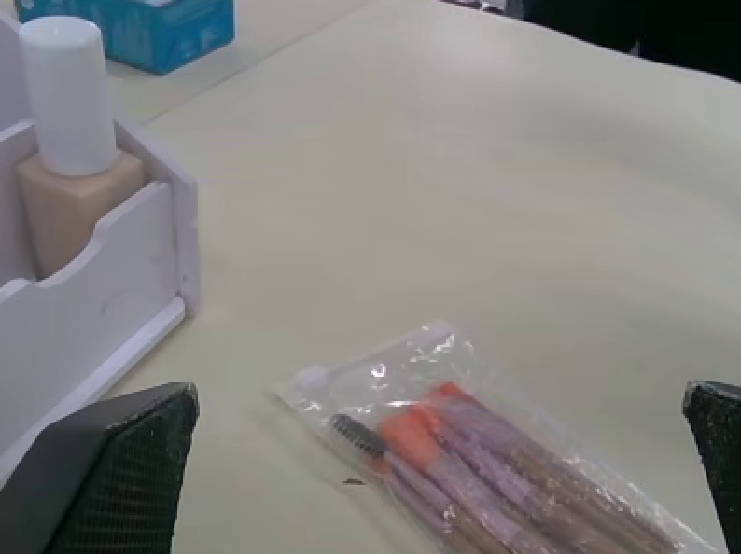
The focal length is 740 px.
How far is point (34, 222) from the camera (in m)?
0.235
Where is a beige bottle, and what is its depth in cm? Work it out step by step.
Pixel: (75, 178)
Opposite edges: (46, 16), (92, 228)
Span in pixels = sqrt((92 - 46)**2 + (228 - 16)**2) = 217 px
Real span ~ 6.6 cm
Depth = focal length * real span / span in pixels = 740 * 6.6 / 217 = 22.5 cm
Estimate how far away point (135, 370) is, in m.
0.285
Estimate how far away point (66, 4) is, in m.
0.464
